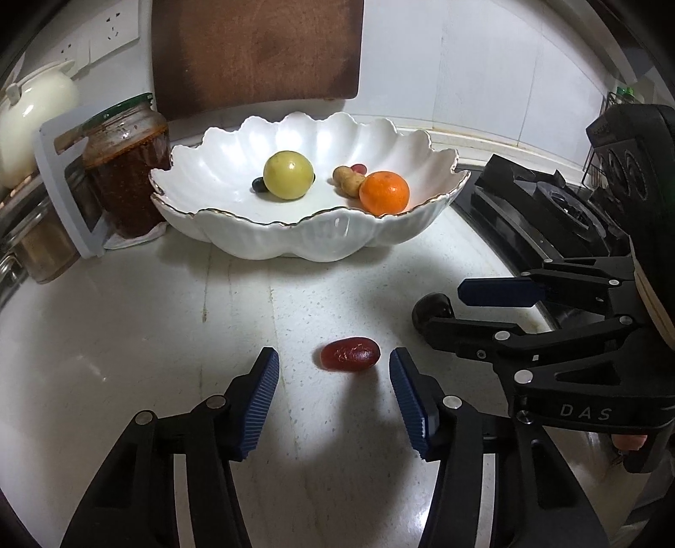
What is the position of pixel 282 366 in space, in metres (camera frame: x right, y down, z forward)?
(-0.030, 0.046, 0.141)

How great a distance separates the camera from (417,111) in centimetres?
34.2

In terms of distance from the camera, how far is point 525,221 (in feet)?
0.72

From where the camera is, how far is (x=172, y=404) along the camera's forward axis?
11.9 cm

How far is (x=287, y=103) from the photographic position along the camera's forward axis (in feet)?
0.97

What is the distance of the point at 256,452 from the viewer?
0.352ft

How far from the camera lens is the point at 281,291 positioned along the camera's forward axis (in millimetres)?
179

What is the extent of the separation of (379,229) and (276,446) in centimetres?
12.8

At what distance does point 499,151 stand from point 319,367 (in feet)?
1.80

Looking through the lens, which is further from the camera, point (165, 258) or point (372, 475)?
point (165, 258)

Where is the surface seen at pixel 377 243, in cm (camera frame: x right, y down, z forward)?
(2.8, -2.8, 16.3)

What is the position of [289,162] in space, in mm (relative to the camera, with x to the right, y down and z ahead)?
(-41, -113, 214)

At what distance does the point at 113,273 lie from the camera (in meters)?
0.19

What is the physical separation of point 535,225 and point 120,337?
15.39 inches

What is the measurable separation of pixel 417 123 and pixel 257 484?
48.9 cm

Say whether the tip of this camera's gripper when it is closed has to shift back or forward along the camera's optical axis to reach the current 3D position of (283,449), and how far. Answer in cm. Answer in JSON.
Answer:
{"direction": "back", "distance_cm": 2.1}

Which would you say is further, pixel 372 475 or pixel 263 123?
pixel 263 123

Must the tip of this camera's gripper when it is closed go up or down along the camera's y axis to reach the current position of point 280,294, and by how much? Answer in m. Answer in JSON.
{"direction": "up", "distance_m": 0.029}

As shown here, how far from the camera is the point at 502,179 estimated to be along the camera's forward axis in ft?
0.79

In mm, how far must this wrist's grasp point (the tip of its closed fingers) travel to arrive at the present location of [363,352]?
16

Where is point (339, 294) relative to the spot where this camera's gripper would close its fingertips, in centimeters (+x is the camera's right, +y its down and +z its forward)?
(0.4, -2.9, 4.8)

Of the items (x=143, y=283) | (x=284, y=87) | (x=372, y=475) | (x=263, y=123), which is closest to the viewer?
(x=372, y=475)

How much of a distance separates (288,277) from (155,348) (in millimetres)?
111

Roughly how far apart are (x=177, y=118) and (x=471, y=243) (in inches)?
14.97

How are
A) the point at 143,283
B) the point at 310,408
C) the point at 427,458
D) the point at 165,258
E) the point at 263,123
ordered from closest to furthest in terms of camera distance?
the point at 427,458, the point at 310,408, the point at 143,283, the point at 165,258, the point at 263,123

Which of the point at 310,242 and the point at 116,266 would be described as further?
the point at 116,266

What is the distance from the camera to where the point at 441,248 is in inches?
8.51
